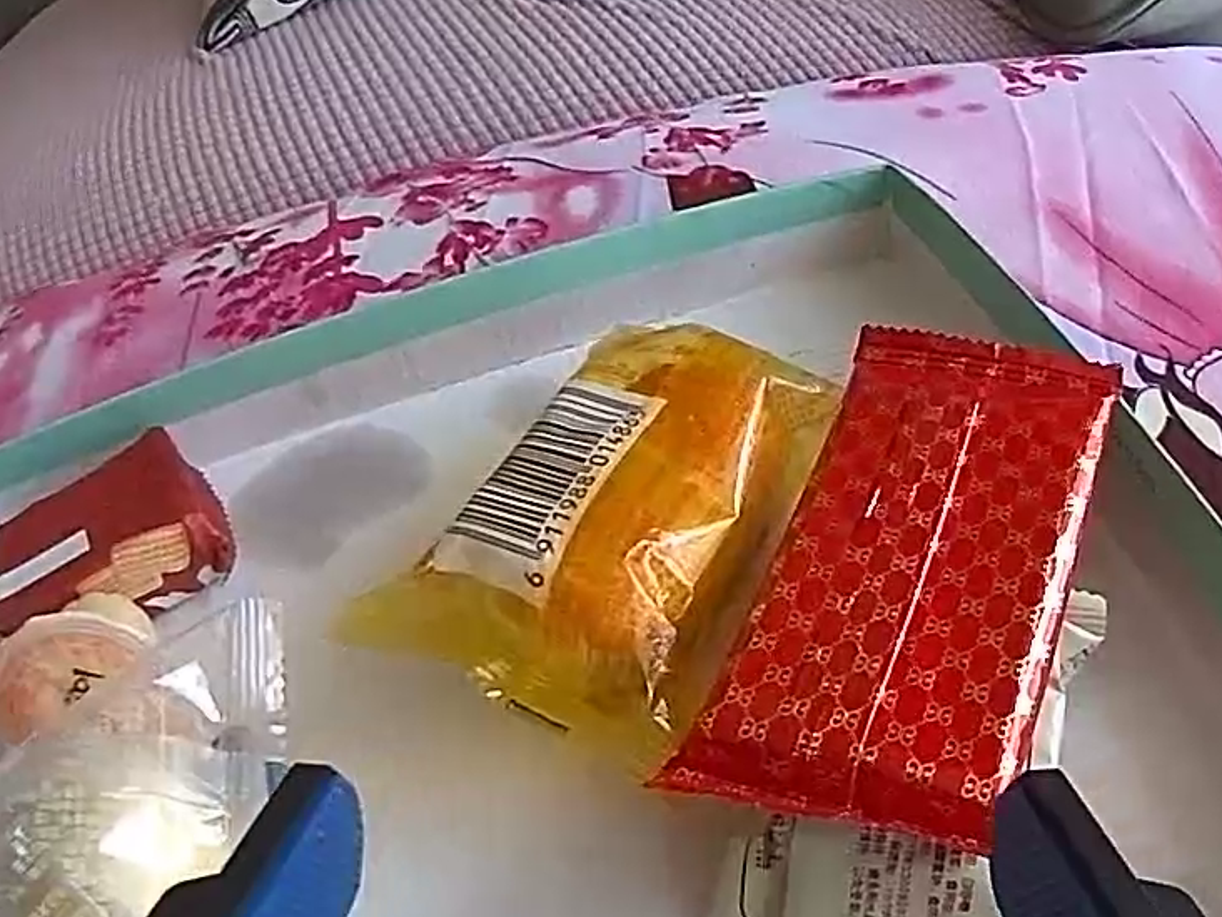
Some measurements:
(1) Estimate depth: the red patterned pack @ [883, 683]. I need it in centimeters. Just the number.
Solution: 16.4
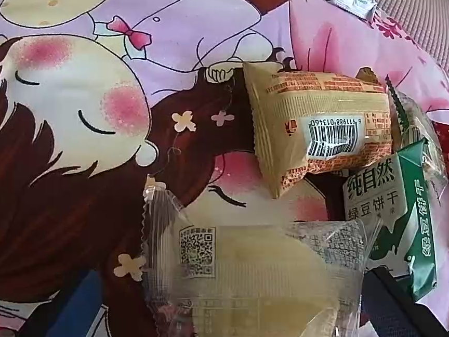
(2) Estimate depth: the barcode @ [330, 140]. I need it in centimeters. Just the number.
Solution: 14.4
